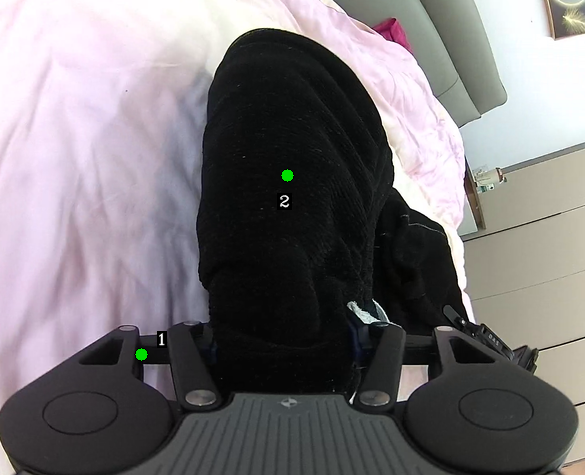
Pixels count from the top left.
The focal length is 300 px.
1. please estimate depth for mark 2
11.6 centimetres
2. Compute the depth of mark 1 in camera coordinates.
8.5 centimetres
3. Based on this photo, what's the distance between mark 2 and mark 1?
8.7 centimetres
